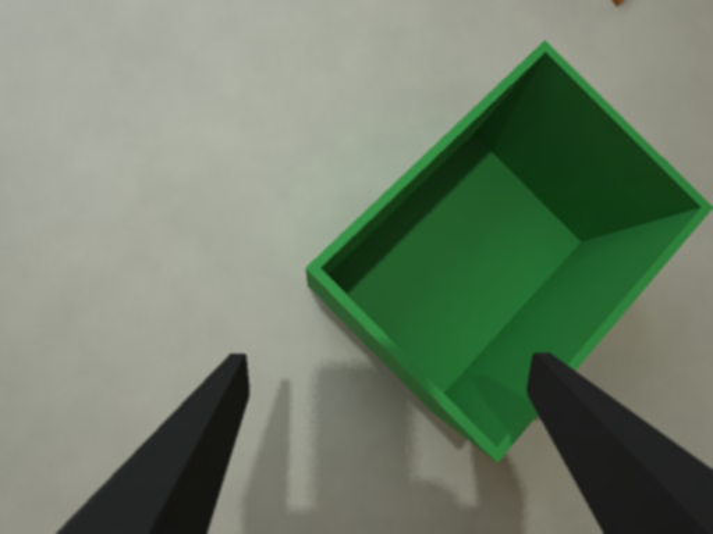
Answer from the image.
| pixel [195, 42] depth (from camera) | 7.9 inches |
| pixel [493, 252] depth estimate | 7.9 inches |
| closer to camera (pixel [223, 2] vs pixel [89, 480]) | pixel [89, 480] |
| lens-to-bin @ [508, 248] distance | 7.9 inches |
